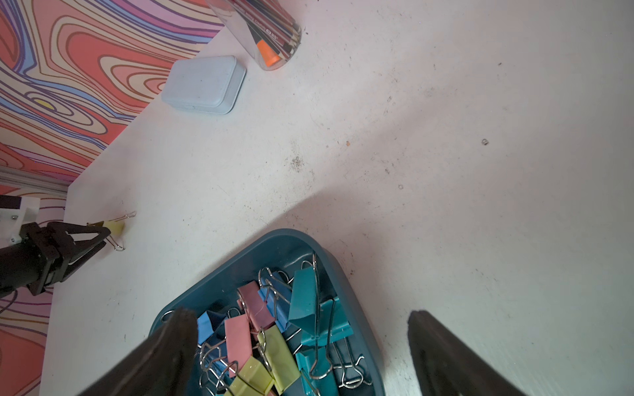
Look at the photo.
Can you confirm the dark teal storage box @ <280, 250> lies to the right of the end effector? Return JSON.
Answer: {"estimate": false}
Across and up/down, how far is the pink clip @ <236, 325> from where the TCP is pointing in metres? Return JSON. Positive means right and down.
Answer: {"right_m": -0.081, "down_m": 0.143}
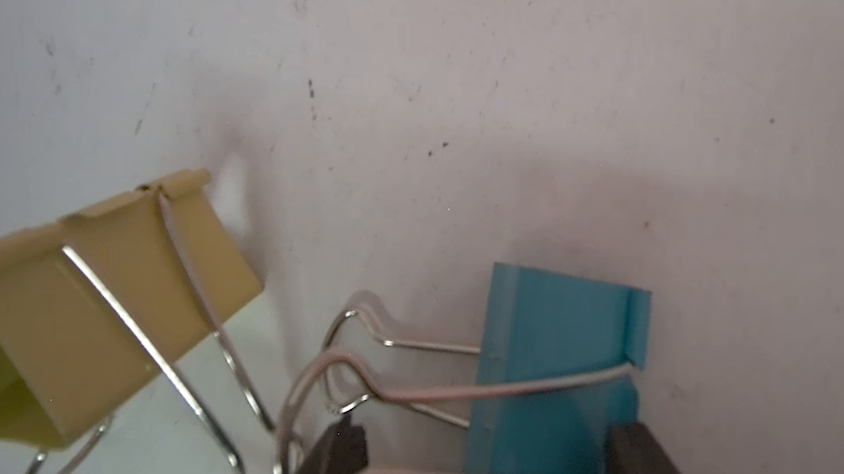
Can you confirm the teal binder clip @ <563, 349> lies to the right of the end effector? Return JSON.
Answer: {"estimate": true}
